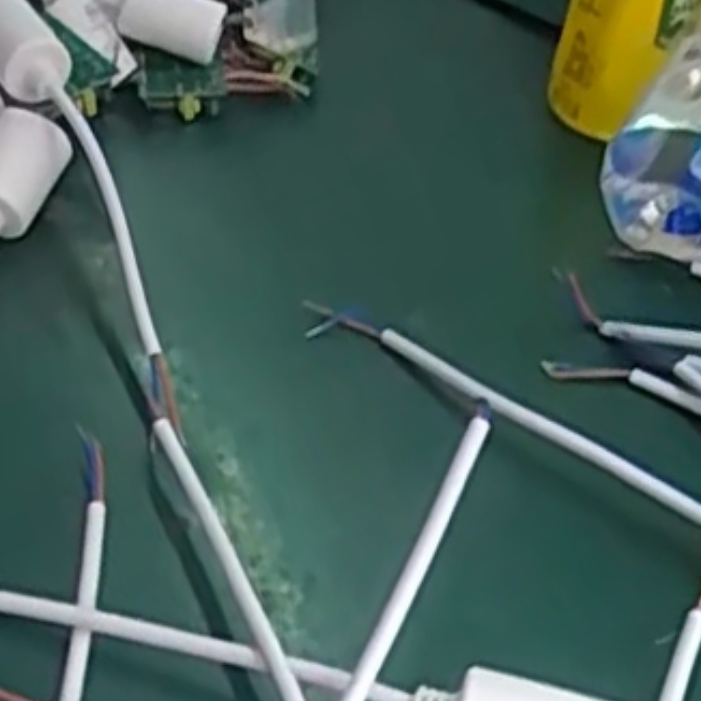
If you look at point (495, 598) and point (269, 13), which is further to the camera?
point (269, 13)

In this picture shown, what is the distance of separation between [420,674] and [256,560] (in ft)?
0.218

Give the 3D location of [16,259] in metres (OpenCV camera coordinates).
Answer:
(-0.123, -0.034, 0.467)

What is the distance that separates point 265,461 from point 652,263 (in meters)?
0.181

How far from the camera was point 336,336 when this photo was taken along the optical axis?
44.9cm

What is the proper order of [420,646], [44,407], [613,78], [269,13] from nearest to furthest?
[420,646] → [44,407] → [613,78] → [269,13]

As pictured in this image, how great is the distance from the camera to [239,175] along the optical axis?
1.864ft

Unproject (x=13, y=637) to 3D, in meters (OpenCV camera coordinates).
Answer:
(-0.089, 0.075, 0.338)

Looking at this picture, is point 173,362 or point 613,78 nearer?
point 173,362

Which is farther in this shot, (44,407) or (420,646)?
(44,407)

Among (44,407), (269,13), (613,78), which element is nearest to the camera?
(44,407)

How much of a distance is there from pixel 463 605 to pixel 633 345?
15.0cm

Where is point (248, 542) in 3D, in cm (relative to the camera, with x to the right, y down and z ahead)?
(-2.9, 5.5, 36.8)

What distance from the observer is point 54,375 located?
419 millimetres

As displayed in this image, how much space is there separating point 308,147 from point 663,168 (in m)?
0.162

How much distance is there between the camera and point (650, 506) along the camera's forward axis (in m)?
0.371

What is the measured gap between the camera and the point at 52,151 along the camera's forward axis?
49.2cm

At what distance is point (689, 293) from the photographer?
0.490 m

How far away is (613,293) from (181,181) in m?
0.193

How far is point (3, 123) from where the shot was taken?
19.01 inches

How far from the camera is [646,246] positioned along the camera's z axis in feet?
1.642

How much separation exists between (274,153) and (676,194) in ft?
0.594

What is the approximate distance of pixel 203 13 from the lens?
22.00 inches
